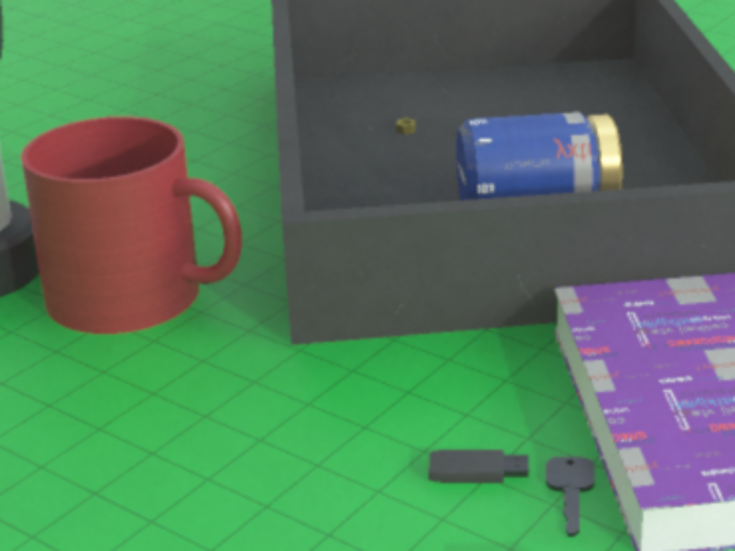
which one closer to camera, the book at (730, 416) or the mug at (120, 225)? the book
closer one? the spot at (419, 48) / the USB stick at (477, 466) the USB stick at (477, 466)
Report the depth value at the spot at (327, 38). (Unit: cm) 110.4 cm
Estimate depth: the spot at (648, 26). (Unit: cm) 107.4 cm
